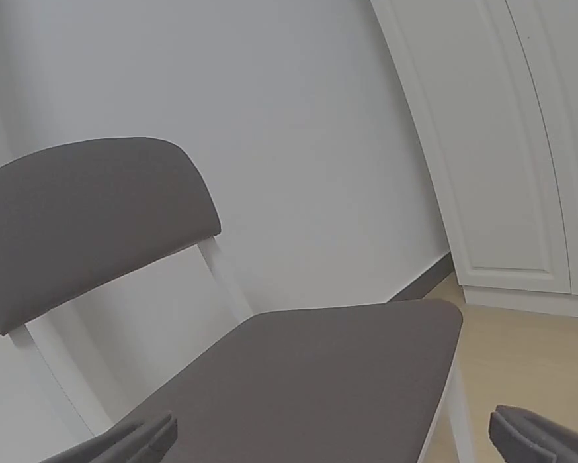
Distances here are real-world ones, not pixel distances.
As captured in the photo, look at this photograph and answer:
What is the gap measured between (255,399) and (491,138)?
0.874 m

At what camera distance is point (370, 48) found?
1.217m

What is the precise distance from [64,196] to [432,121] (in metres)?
0.954

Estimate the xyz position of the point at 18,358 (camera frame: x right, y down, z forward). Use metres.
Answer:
(-0.331, 0.147, 0.341)

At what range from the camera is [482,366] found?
79.5 centimetres

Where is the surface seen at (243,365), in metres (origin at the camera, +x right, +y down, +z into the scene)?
(-0.062, 0.173, 0.426)

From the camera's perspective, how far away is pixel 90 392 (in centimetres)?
48.8

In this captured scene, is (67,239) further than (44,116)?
No

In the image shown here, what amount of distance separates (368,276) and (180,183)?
2.637 ft

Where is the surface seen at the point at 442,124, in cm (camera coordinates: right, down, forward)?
(45.1, -32.4, 93.2)

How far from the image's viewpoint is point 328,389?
31.5 centimetres

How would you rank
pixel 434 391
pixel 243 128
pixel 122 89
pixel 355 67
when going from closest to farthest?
pixel 434 391, pixel 122 89, pixel 243 128, pixel 355 67

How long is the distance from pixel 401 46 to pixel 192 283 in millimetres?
912

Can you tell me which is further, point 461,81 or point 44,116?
point 461,81

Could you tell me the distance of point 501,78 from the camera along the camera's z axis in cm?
73.1

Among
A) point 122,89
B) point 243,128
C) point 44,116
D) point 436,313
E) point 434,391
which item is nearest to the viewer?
point 434,391

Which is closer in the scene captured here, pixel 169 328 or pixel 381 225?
pixel 169 328

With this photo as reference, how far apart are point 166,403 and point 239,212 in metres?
0.619

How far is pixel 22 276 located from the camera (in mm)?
352

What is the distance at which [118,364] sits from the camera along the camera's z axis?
2.493 ft

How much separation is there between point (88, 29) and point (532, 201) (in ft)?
4.126

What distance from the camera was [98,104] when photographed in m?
0.770

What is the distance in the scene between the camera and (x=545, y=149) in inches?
27.91
